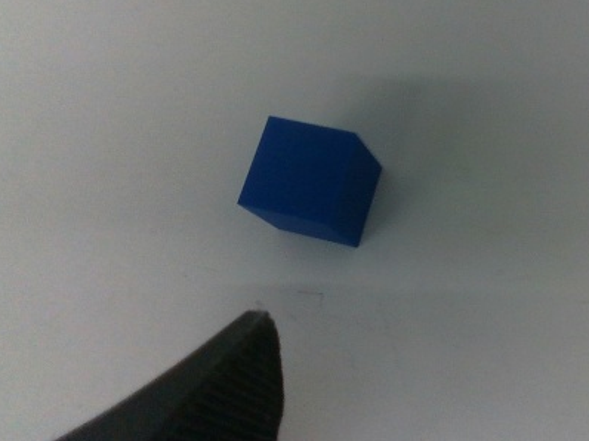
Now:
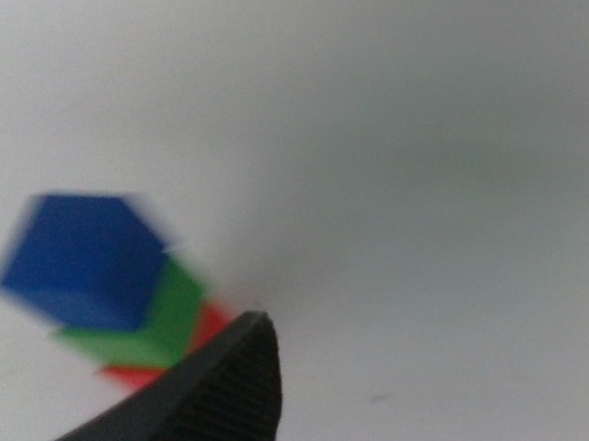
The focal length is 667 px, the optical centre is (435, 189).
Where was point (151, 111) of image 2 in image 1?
[85, 172]
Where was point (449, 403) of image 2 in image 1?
out of view
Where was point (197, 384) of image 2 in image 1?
on the gripper
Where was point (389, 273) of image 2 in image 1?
[431, 388]
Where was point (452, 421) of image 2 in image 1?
out of view
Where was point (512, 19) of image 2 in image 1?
out of view
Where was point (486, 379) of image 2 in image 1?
out of view
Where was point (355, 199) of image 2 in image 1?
[370, 277]
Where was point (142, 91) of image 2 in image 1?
[69, 142]
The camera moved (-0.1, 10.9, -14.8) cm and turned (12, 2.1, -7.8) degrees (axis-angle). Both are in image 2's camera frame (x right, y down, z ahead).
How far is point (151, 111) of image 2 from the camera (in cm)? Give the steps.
Match in image 1: (85, 172)
Lens distortion: small
Corrected for the turn = (85, 172) rotated by (-12, -2.1, 7.8) degrees = (46, 263)
Parallax in y = 263 - 111 = 152 px
Pixels from centre = 263 - 189 = 74 px
Depth = (focal length * move down - pixels from centre * move ahead) / parallax = (667 * 10.9 - 74 * (-14.8)) / 152 = (7270.3 - (-1095.2)) / 152 = 8365.5 / 152 = 55.0 cm
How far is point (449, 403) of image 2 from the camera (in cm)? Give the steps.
Match in image 1: out of view, so can't triangulate
Depth ≈ 40.7 cm
